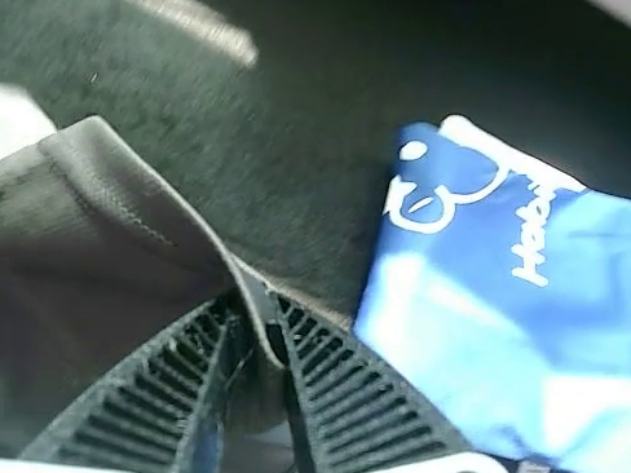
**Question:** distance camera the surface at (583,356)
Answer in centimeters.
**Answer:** Around 30.0 centimeters.

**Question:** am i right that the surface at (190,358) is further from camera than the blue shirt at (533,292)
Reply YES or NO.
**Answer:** NO

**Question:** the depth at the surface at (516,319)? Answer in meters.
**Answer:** Maybe 0.294 meters.

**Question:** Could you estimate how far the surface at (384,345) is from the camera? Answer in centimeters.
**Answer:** Approximately 25.8 centimeters.

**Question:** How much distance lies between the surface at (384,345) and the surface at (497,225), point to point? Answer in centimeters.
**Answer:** Roughly 9.3 centimeters in a straight line.

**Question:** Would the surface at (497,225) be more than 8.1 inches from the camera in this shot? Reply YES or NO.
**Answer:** YES

